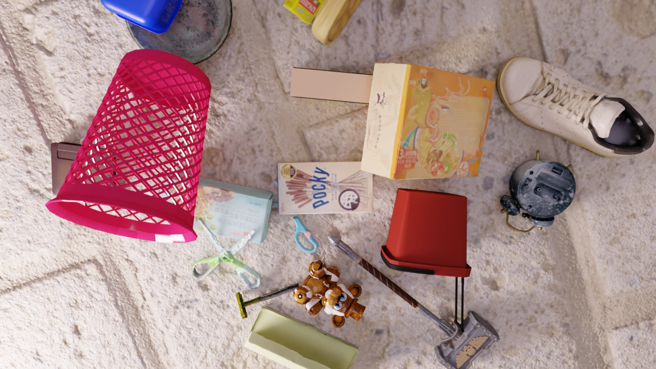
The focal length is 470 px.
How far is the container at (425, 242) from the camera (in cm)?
70.7
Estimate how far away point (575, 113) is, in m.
0.638
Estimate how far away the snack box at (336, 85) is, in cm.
68.7
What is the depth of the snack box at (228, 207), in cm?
74.3
